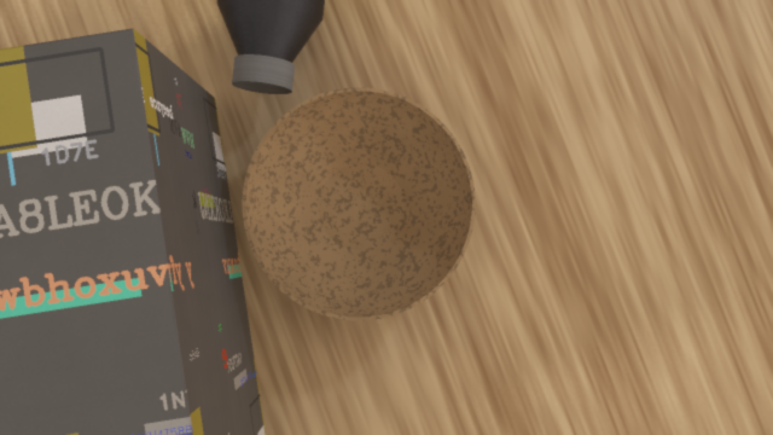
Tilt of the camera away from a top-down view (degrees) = 2
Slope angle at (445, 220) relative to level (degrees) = 45
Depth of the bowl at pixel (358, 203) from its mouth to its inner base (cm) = 3.5
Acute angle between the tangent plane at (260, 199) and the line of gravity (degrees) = 34
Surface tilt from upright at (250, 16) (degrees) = 58
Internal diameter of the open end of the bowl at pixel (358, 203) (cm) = 10.9
